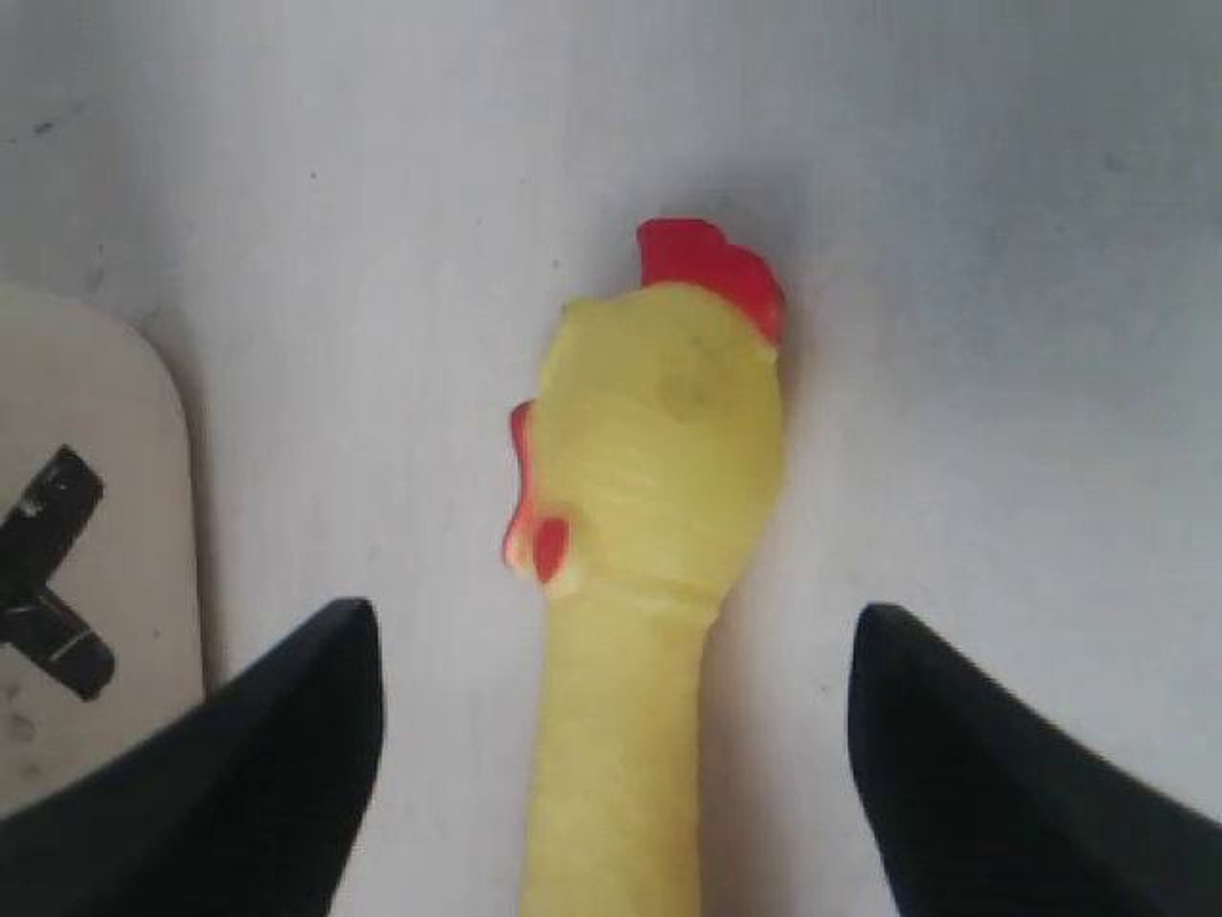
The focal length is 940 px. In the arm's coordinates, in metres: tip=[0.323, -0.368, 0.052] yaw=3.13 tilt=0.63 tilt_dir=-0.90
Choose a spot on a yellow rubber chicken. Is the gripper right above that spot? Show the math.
Yellow rubber chicken: at (646, 440)
Spot straight below the gripper: (702, 638)
Error right in the picture ≈ -0.005 m
Error up in the picture ≈ 0.031 m
Picture right, in the arm's axes = (cos(yaw), sin(yaw)) = (cos(3.13), sin(3.13)) = (-1.000, 0.012)
Picture up, in the arm's axes = (-sin(yaw), cos(yaw)) = (-0.012, -1.000)
Move = error right · picture right + error up · picture up = -0.005 · (-1.000, 0.012) + 0.031 · (-0.012, -1.000) = (0.005, -0.031) m
Target = tip + move = (0.323, -0.368) + (0.005, -0.031) = (0.328, -0.399) m
Distance to move = √(0.005² + (-0.031)²) = 0.031 m
Lined up (within 0.02 m)? 0.031 ≥ 0.02, so no
